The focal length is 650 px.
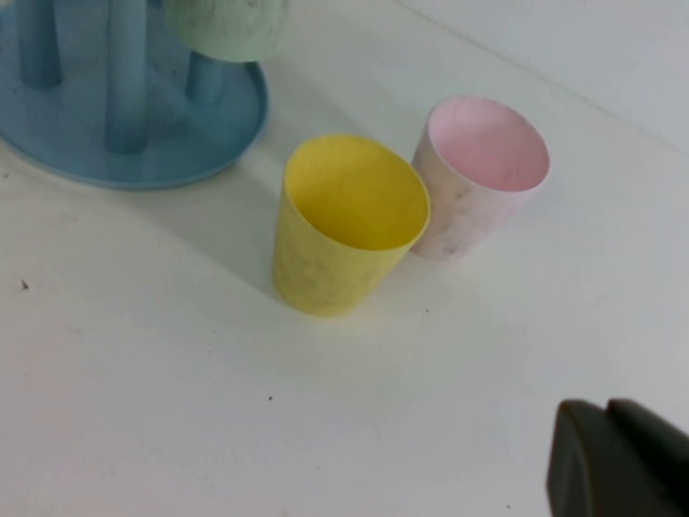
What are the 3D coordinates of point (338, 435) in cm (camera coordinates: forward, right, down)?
(34.3, -0.2, 8.6)

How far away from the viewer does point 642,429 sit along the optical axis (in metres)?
0.102

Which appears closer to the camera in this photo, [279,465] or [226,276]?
[279,465]

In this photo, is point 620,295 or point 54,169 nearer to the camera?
point 54,169

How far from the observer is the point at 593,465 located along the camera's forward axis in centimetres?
9.2

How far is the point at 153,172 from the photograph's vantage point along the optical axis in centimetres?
39.9

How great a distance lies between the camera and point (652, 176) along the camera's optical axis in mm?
549

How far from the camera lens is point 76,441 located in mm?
305

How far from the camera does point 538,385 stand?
39.9 cm

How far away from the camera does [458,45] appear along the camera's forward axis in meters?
0.574

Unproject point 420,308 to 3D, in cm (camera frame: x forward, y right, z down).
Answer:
(40.4, 4.8, 2.2)

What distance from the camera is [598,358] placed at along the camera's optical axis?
424 millimetres

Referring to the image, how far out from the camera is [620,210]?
512mm

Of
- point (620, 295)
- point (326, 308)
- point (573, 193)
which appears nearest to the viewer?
point (326, 308)

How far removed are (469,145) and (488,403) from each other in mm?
162

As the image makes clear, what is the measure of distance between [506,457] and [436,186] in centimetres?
15.6

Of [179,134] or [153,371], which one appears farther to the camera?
[179,134]

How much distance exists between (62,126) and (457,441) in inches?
11.70

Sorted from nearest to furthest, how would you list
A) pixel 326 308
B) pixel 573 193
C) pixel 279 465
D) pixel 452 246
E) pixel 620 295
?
pixel 279 465, pixel 326 308, pixel 452 246, pixel 620 295, pixel 573 193

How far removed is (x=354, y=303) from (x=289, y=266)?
5.1 centimetres

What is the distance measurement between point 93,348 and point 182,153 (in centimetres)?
14.3

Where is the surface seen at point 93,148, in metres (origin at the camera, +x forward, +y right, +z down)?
(0.396, -0.150, -0.075)
